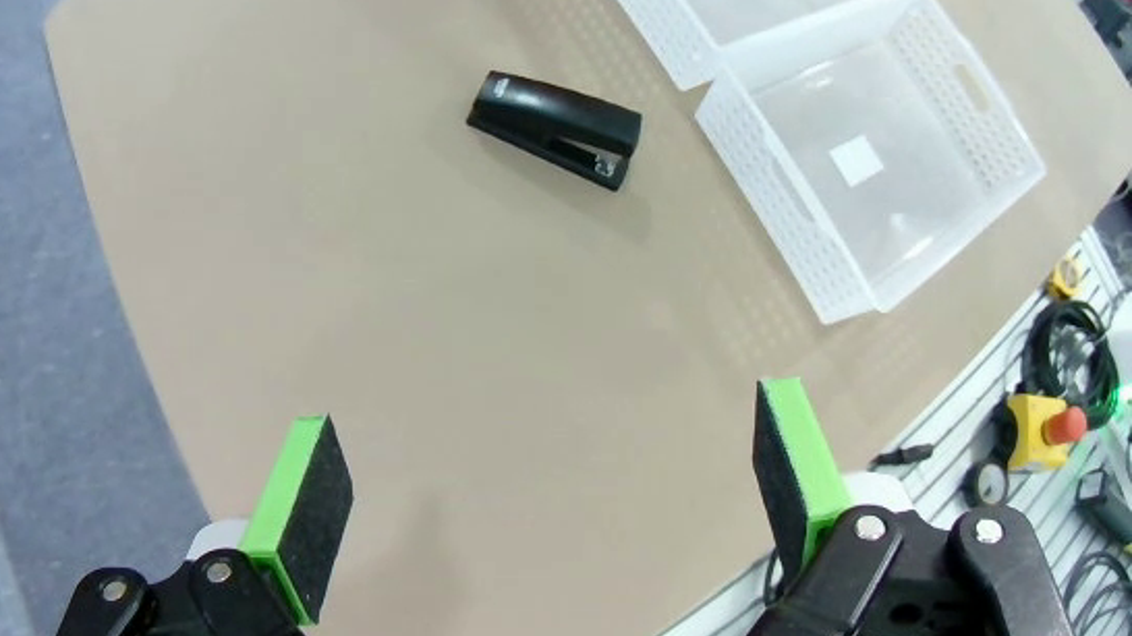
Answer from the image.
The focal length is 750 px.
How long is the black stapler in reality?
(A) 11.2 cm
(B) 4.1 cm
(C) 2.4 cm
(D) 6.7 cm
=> (A)
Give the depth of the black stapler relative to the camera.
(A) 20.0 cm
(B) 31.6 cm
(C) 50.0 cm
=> (C)
